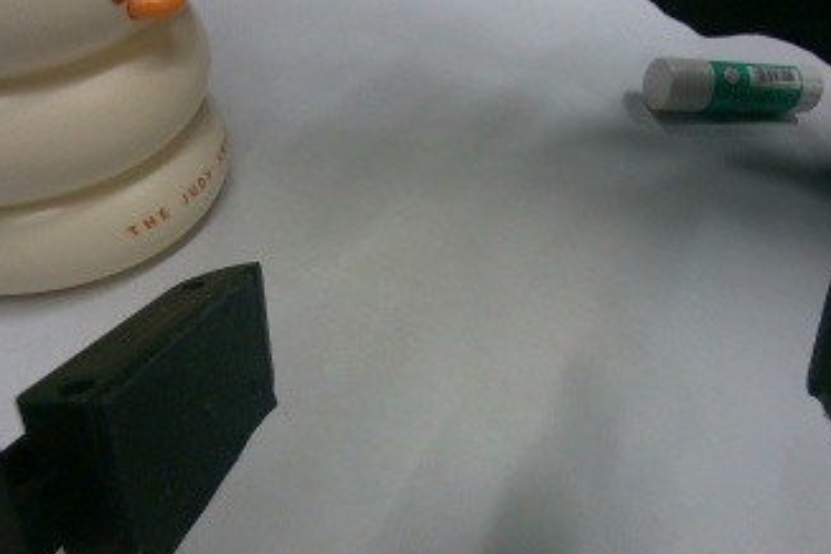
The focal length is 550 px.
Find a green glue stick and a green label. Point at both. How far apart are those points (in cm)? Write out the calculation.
Green glue stick: pixel (692, 85), depth: about 27.2 cm
Green label: pixel (756, 90), depth: about 28.1 cm
Difference across the image: about 3.6 cm
Depth difference = 28.1 - 27.2 = 0.9 cm
Total distance = sqrt(difference across the image^2 + depth difference^2) = sqrt(3.6^2 + 0.9^2) = 3.7 cm
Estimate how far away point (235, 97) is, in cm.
23.0
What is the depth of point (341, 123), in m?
0.232
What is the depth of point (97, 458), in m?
0.054
